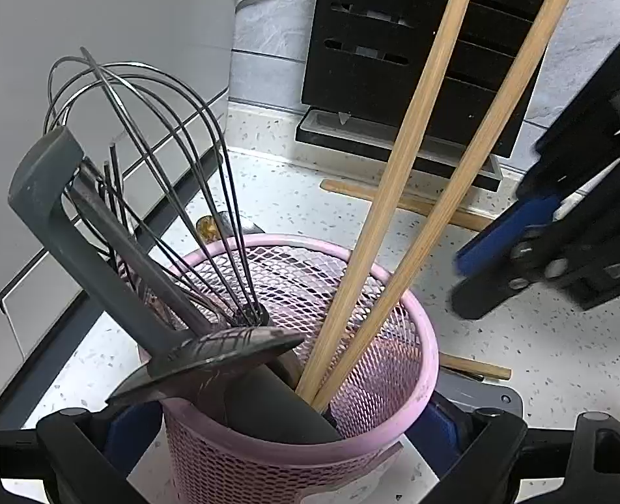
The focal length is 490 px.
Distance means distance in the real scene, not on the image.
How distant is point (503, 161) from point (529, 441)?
0.348m

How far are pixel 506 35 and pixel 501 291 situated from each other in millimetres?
197

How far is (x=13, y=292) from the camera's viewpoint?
175 mm

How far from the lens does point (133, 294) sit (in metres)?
0.099

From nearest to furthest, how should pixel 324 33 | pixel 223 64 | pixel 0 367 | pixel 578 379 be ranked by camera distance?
pixel 0 367 < pixel 578 379 < pixel 324 33 < pixel 223 64

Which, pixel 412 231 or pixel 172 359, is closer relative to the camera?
pixel 172 359

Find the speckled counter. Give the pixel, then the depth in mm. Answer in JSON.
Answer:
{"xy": [609, 359], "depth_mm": 288}

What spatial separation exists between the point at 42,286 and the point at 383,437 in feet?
0.544

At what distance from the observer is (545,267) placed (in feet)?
0.517

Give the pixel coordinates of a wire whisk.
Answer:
(153,151)

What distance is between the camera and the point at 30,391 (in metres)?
0.202

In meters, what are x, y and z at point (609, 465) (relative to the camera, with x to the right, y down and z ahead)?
(0.060, 0.041, 0.076)

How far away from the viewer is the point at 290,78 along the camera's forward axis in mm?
390

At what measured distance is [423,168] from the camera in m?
0.356

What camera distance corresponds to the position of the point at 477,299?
0.646 feet

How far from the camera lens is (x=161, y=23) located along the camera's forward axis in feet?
0.781

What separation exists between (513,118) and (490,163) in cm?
4.7

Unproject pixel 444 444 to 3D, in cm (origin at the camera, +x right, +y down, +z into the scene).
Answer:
(3.3, 4.6, 10.8)

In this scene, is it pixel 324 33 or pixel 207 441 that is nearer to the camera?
pixel 207 441

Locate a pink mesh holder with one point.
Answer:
[303, 463]
